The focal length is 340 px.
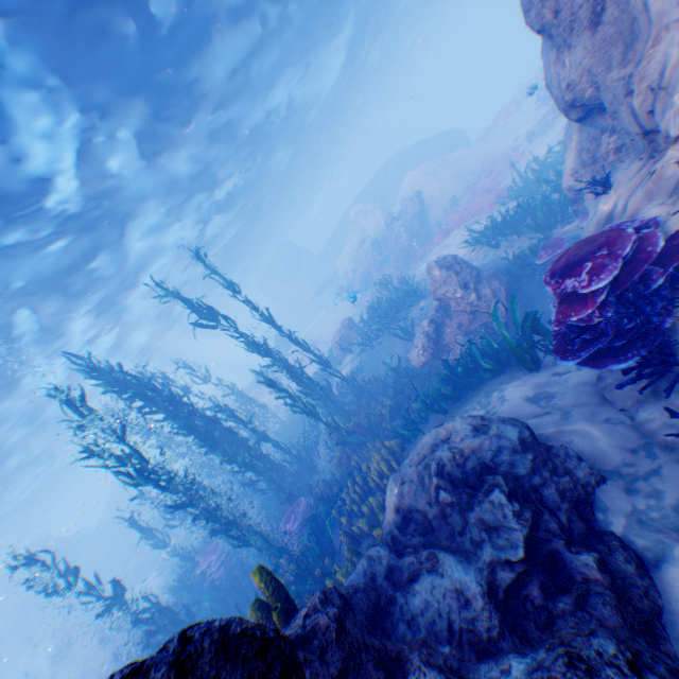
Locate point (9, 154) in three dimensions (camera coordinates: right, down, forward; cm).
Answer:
(-867, -486, 891)

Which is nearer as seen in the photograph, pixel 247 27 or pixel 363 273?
pixel 247 27

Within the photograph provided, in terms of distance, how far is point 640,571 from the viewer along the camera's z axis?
2.76 meters

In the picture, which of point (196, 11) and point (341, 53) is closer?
point (196, 11)

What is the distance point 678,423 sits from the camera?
10.9ft

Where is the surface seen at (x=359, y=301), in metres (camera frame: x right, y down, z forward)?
(1.42, -2.72, 24.56)

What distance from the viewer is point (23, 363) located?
16078mm

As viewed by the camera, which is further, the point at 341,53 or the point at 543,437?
the point at 341,53

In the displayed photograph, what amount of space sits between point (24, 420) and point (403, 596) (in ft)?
84.6

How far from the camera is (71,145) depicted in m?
10.3

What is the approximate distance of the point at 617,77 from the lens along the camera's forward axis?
504 cm

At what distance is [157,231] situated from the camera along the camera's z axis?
1838cm

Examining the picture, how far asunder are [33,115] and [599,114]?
1317 cm

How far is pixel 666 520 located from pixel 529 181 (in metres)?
13.9

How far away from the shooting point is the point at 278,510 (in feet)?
38.1

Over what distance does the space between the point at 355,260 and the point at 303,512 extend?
82.4 ft

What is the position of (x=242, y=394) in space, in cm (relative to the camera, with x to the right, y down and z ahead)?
(-457, 257, 1599)

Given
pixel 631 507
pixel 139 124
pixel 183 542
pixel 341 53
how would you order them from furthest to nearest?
pixel 341 53
pixel 183 542
pixel 139 124
pixel 631 507

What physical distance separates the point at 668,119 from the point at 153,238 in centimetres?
2031

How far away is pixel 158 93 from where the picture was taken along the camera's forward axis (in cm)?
1184

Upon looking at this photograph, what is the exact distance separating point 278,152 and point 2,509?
36.5m

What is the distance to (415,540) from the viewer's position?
4.18 metres

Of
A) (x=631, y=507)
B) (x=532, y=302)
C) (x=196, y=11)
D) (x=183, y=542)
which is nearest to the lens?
(x=631, y=507)
